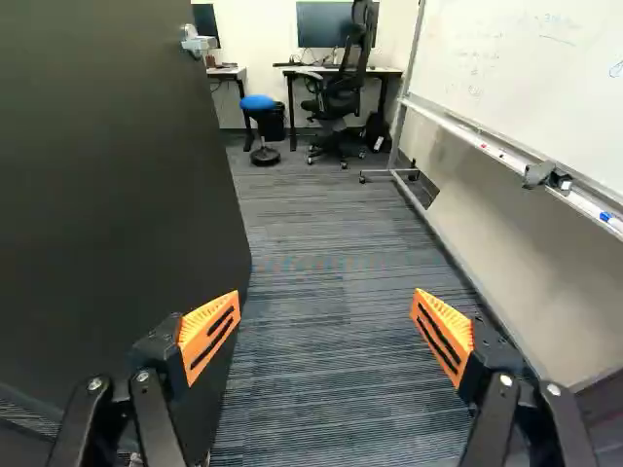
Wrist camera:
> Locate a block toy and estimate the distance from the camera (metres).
I don't see any block toy in this image.
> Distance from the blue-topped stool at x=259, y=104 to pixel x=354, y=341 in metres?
approx. 2.11 m
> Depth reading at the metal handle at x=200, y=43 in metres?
approx. 0.61 m
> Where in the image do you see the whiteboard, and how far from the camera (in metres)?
x=527, y=68, 0.81 m
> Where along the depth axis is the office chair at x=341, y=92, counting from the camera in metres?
approx. 2.11 m
